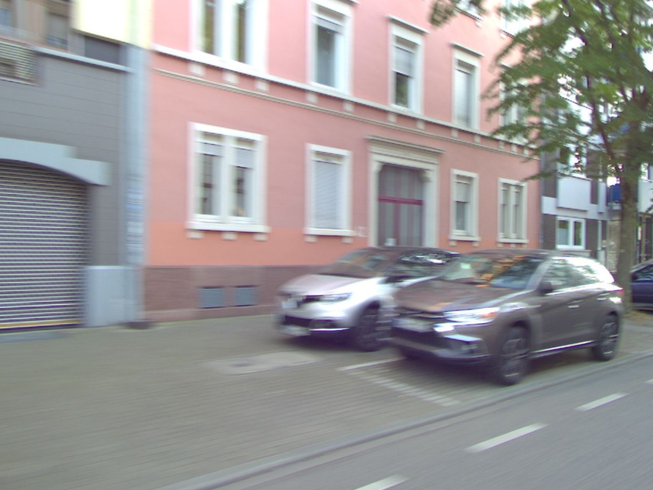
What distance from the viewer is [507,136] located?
18911 millimetres

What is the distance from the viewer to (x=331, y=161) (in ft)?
45.8

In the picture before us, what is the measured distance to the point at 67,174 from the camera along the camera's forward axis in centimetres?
994

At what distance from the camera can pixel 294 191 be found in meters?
13.0

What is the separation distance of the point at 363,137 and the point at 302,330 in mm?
7252

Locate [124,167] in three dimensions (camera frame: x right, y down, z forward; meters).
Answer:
(-3.73, -1.38, 10.30)

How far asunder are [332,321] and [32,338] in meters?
4.68

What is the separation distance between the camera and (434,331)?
6836 mm

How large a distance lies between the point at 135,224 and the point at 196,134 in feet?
7.34

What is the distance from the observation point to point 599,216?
24.0 metres

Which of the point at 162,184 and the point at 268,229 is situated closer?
the point at 162,184

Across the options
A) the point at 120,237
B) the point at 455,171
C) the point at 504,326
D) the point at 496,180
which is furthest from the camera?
the point at 496,180

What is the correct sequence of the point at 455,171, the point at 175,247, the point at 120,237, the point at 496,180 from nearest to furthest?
the point at 120,237 < the point at 175,247 < the point at 455,171 < the point at 496,180

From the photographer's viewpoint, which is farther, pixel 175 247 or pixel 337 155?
pixel 337 155

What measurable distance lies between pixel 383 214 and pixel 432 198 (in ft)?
6.44

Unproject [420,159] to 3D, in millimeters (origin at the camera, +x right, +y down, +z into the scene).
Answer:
(2626, -2316, 16005)

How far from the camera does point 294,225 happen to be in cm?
1297

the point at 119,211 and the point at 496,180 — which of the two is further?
the point at 496,180

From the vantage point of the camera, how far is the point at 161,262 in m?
10.8

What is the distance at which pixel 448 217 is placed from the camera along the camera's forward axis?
16.9 m

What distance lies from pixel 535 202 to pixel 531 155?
387 cm

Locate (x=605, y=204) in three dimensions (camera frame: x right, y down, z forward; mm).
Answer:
(11671, -1644, 24065)

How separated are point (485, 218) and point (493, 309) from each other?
12.1 meters
